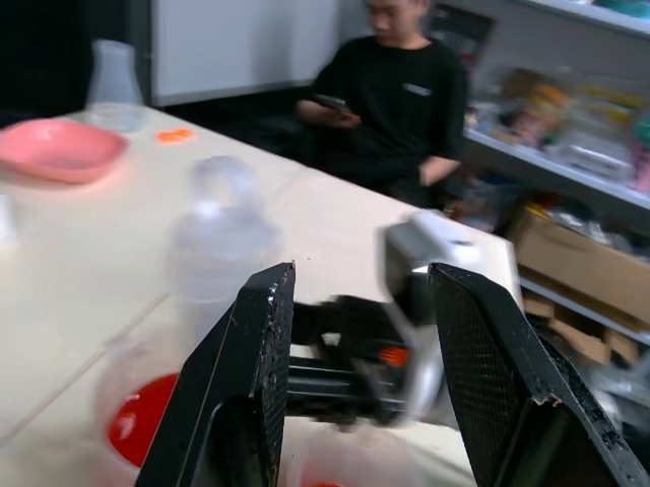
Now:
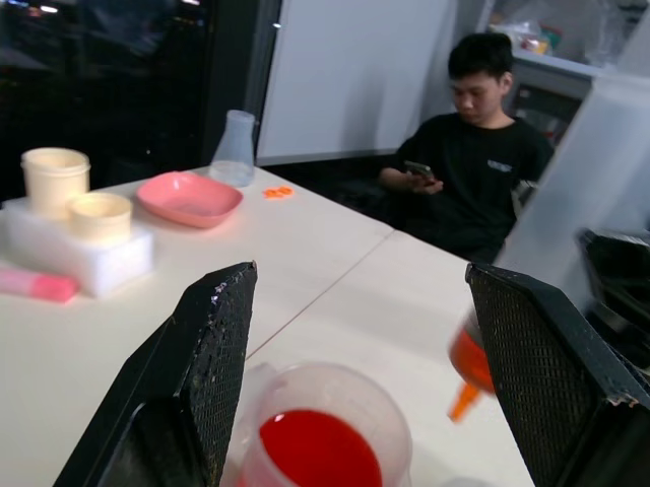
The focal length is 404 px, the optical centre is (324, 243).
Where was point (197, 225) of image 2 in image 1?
[72, 181]
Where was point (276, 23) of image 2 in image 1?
out of view
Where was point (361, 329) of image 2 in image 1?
hidden
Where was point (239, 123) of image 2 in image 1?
[113, 56]
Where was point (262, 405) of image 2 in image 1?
[114, 389]
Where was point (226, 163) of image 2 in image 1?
[108, 106]
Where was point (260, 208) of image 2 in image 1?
[151, 155]
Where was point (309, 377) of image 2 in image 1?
[175, 348]
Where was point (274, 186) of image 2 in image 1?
[169, 128]
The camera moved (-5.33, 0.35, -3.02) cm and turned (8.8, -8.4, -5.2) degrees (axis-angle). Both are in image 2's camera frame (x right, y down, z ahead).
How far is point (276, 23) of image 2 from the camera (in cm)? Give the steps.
Same point in image 1: out of view, so can't triangulate
Depth ≈ 102.8 cm
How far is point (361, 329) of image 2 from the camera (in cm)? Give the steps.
Same point in image 1: hidden, so can't triangulate
Depth ≈ 48.8 cm
